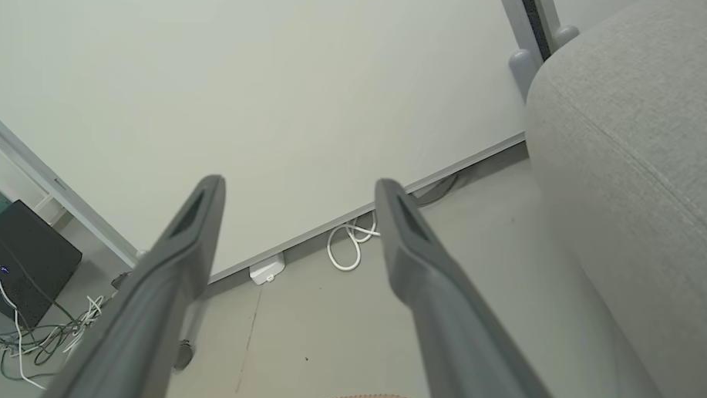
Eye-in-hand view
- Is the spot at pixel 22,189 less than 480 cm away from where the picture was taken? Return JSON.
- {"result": true}
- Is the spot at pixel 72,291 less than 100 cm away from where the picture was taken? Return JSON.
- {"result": false}
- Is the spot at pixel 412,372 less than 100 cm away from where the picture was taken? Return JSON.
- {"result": true}
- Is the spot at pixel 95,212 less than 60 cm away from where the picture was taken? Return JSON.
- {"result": false}
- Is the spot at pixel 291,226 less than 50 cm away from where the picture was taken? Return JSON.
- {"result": false}
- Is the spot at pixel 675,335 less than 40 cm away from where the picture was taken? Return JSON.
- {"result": true}
